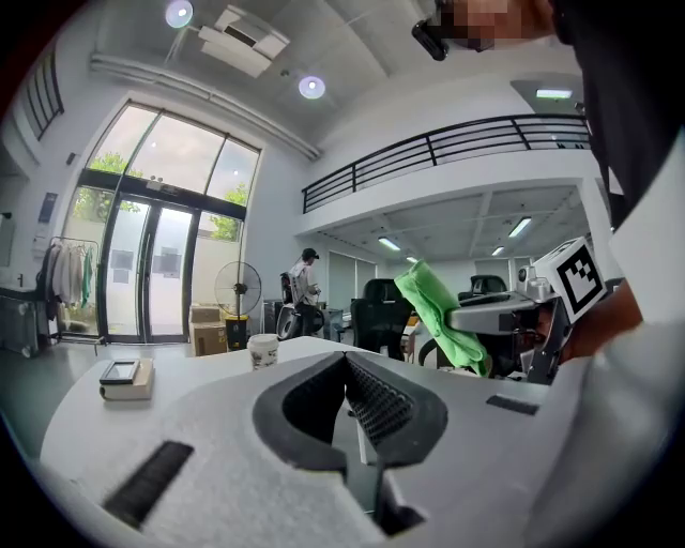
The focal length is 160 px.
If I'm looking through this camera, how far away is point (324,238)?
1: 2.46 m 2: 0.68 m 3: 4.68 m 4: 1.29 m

3

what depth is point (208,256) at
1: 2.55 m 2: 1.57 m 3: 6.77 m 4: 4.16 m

1

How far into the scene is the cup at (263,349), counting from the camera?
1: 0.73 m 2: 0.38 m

2

